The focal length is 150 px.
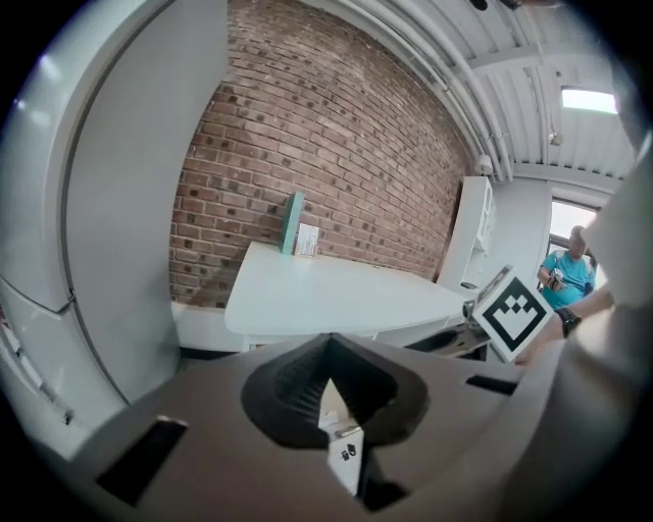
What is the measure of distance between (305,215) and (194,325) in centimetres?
82.4

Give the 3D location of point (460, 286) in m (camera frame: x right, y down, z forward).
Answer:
(1.286, 0.247, 1.194)

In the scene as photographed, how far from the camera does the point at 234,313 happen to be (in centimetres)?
18.3

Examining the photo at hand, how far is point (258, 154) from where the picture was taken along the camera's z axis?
56.4cm

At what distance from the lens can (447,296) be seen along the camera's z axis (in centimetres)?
69.5

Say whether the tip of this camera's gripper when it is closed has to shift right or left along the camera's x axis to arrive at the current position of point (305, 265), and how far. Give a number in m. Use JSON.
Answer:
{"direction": "left", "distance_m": 0.082}

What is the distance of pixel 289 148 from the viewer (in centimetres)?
60.6

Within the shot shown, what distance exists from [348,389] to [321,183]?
801 millimetres

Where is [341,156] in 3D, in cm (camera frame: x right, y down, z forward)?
(7.7, -55.4, 71.7)

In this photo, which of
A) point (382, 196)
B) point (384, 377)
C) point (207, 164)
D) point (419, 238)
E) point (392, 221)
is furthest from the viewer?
point (419, 238)

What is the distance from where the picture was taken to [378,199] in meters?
0.889

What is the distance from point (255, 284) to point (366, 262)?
82.1cm

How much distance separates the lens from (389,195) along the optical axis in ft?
3.007

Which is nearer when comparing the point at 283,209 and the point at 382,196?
the point at 283,209

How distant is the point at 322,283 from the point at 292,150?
632 mm

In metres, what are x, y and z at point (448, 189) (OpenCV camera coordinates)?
(1.185, -0.706, 1.186)

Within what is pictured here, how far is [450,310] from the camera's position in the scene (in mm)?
470

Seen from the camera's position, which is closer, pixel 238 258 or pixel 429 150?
pixel 238 258

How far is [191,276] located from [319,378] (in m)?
0.803

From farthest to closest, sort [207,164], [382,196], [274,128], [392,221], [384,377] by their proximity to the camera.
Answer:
[392,221]
[382,196]
[274,128]
[207,164]
[384,377]

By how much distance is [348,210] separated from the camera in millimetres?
831

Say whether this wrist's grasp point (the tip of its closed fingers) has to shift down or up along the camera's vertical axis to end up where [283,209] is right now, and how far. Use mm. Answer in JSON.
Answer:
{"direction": "up", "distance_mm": 298}

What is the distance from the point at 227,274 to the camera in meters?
0.661

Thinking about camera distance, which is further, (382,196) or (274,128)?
(382,196)

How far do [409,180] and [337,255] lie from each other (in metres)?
0.767

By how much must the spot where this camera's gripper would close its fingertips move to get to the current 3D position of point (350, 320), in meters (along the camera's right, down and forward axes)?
(0.034, 0.051, 0.148)

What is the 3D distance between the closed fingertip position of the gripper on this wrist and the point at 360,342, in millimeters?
24
